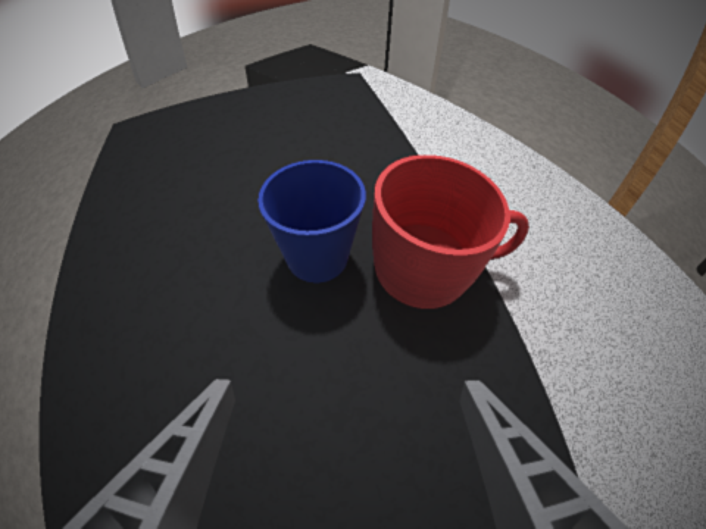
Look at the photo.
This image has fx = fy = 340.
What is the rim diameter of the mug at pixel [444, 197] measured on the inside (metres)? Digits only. 0.088
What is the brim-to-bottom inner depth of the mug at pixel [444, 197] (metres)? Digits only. 0.074
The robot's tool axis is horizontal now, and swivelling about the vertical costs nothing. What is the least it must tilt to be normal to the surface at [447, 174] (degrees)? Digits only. 1
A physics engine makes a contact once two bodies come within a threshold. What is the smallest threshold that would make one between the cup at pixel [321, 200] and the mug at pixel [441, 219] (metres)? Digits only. 0.006
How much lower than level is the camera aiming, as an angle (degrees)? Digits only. 56
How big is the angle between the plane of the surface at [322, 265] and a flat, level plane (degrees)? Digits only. 81
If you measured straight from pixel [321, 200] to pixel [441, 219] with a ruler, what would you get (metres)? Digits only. 0.108
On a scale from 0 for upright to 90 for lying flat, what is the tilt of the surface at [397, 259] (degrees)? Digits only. 2
